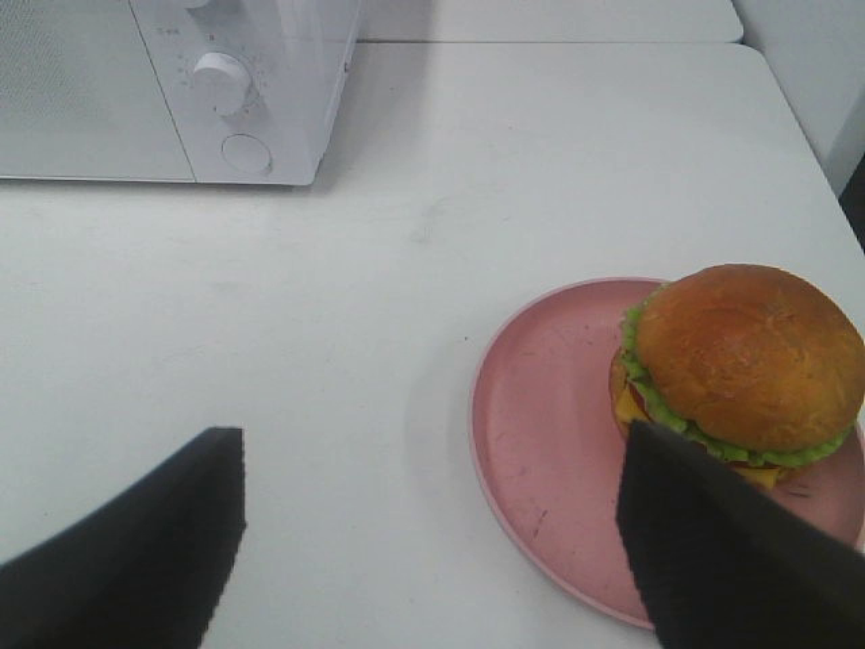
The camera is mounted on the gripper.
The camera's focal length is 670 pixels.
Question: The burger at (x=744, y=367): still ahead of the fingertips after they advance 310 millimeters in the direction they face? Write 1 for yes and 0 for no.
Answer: 0

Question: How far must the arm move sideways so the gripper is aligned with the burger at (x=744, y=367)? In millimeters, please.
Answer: right: 147

